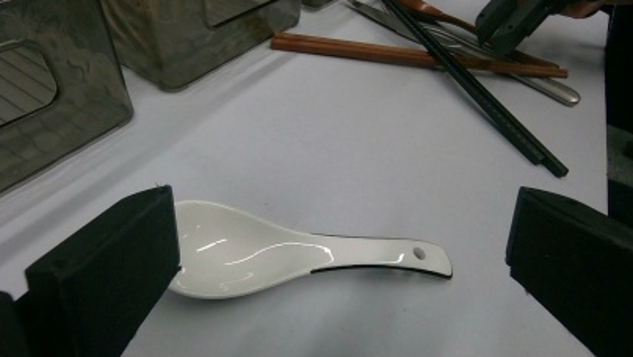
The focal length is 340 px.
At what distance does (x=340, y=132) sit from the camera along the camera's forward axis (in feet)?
0.697

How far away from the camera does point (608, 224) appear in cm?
6.7

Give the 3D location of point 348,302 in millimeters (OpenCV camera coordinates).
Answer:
(13, 52, 143)

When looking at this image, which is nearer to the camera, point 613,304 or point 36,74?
point 613,304

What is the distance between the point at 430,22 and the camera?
0.329 meters

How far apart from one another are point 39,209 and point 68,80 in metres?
0.060

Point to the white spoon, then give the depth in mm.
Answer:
(293, 259), 140 mm

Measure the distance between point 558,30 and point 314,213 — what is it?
386 millimetres

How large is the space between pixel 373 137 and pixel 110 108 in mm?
151

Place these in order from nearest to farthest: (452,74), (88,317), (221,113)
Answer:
(88,317), (221,113), (452,74)

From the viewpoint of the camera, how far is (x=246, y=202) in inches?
6.63

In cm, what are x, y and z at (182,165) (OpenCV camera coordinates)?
(-7.1, -0.7, 17.8)

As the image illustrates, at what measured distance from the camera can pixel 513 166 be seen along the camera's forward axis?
0.703 feet

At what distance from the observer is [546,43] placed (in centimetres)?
35.0

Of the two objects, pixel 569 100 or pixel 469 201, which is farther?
pixel 569 100

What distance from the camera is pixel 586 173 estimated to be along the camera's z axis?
0.725 feet

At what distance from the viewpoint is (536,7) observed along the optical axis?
0.784 ft
